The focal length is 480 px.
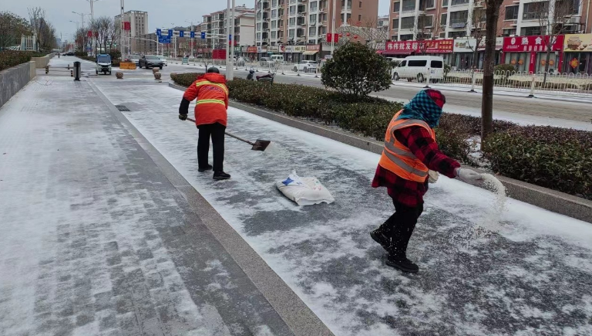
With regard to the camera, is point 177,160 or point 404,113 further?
point 177,160

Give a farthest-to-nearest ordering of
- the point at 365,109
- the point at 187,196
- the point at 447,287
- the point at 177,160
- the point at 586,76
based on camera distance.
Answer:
the point at 586,76 → the point at 365,109 → the point at 177,160 → the point at 187,196 → the point at 447,287

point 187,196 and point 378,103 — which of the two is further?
point 378,103

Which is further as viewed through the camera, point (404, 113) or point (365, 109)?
point (365, 109)

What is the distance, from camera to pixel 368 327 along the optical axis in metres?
2.94

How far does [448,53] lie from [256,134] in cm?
4675

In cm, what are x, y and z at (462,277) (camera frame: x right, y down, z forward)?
(127, 84, 365)

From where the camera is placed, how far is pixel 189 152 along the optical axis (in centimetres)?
793

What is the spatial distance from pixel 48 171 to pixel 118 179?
1104mm

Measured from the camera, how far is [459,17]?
5438cm

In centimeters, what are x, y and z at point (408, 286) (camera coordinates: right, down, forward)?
(83, 87, 351)

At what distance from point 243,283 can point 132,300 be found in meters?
0.76

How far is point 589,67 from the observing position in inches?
1526

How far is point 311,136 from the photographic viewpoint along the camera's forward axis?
31.3 feet

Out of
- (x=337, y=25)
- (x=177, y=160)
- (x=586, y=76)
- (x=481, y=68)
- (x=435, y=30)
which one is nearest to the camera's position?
(x=177, y=160)

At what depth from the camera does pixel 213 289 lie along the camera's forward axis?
3.33m

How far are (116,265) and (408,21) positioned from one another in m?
63.4

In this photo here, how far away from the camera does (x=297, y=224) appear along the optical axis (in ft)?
15.5

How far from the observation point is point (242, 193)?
5738mm

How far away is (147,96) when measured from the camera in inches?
687

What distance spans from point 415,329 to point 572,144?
3.96m

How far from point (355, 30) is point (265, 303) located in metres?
53.9

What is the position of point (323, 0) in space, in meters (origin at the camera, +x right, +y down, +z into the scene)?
(4.52, -27.60, 78.69)
